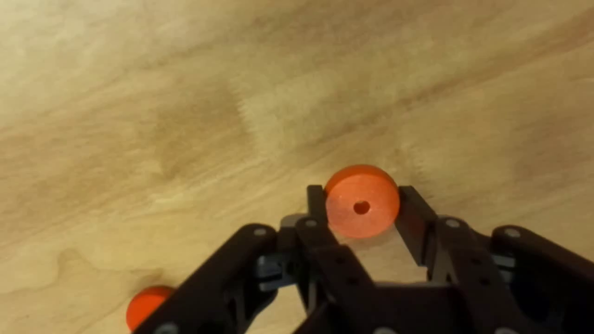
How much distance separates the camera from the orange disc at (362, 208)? 161 mm
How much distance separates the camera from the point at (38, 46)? 181 mm
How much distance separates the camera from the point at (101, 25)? 178 mm
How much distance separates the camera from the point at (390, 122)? 187 mm
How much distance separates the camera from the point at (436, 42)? 177 mm
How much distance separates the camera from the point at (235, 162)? 194 mm
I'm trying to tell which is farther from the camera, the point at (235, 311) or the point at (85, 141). the point at (85, 141)
